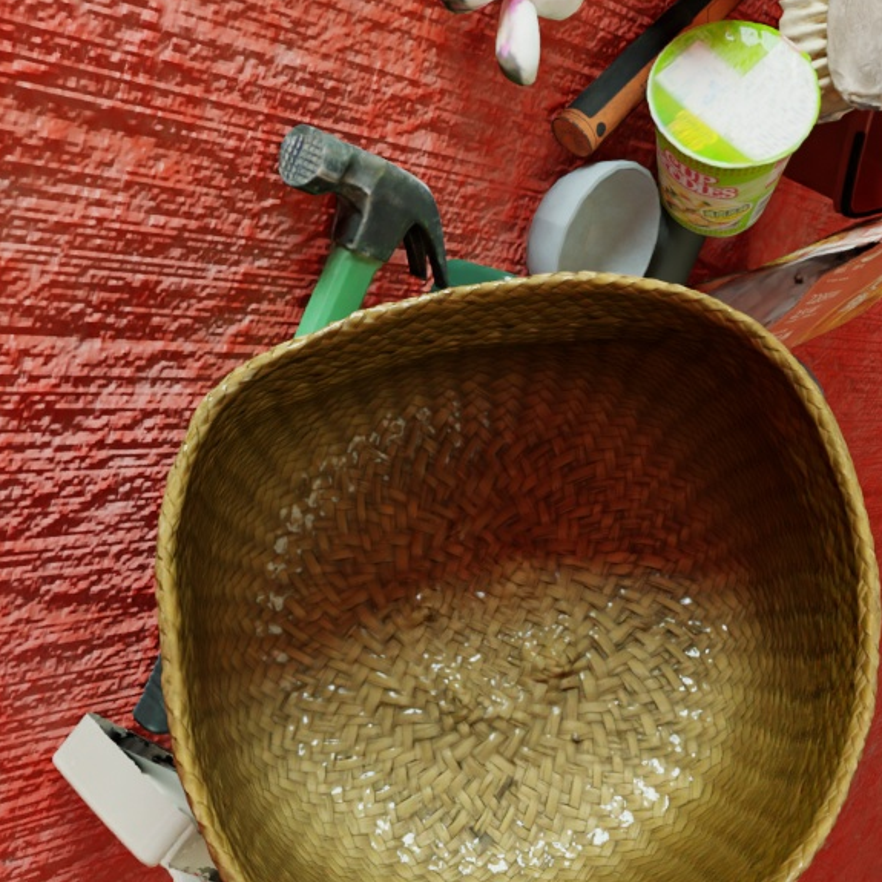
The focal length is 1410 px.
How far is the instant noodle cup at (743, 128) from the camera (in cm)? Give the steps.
Edges: (729, 19), (729, 237)
True span parallel to the image plane ≈ 13.1 cm
Apparent span = 237 − 19 = 218 px
Depth = focal length × true span / apparent span = 1410 × 13.1 / 218 = 84.7 cm
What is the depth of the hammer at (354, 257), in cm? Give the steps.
Edges: (324, 129), (166, 732)
True span parallel to the image plane ≈ 32.1 cm
Apparent span = √((324 − 166)² + (732 − 129)²) = 623 px
Depth = focal length × true span / apparent span = 1410 × 32.1 / 623 = 72.7 cm
